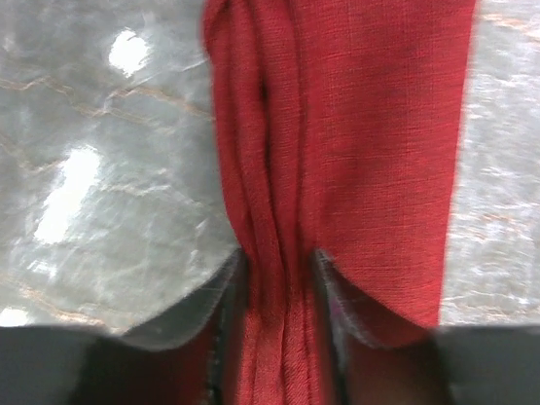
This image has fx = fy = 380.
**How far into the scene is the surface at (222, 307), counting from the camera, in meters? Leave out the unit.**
0.092

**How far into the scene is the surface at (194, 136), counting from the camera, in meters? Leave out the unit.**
0.139

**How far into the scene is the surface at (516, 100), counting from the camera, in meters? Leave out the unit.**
0.154

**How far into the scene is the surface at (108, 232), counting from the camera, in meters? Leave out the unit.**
0.144

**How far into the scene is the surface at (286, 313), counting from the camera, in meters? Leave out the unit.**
0.147

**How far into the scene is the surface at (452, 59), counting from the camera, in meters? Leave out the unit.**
0.134

